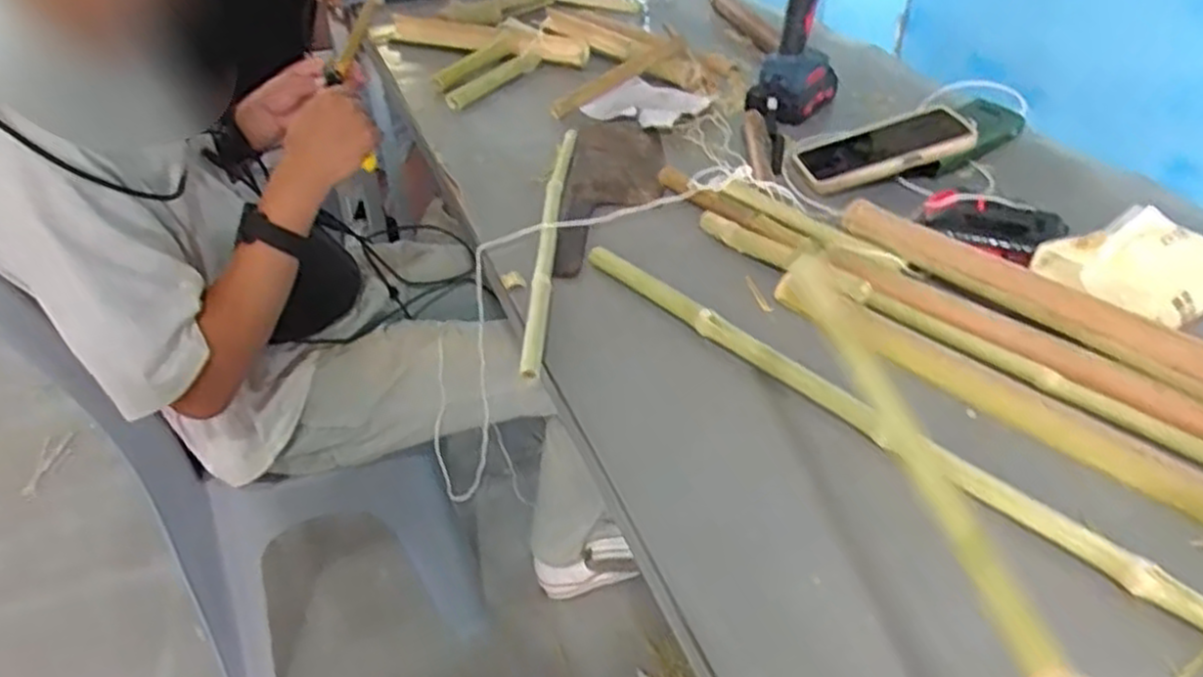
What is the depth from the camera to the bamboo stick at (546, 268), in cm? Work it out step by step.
Opposite edges: (565, 131), (528, 378)
Actual span across the line of sight ≈ 22.2 cm
Span in the image = √((565 − 528)² + (378 − 131)²) = 250 px
Focal length ≈ 780 px
Depth = focal length × actual span ÷ span in the image = 780 × 22.2 ÷ 250 = 69.3 cm
